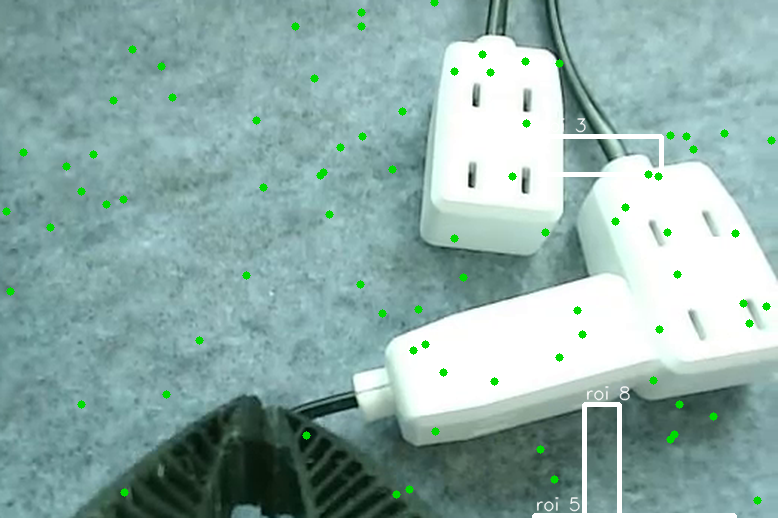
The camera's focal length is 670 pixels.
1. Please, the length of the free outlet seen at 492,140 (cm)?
5.4 cm end to end.
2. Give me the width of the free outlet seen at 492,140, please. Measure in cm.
3.0 cm, roughly.
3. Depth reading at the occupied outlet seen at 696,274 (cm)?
13.7 cm or so.
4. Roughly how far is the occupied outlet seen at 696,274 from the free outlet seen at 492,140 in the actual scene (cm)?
Around 5.1 cm.
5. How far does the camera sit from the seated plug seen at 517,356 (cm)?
About 12.9 cm from the camera.
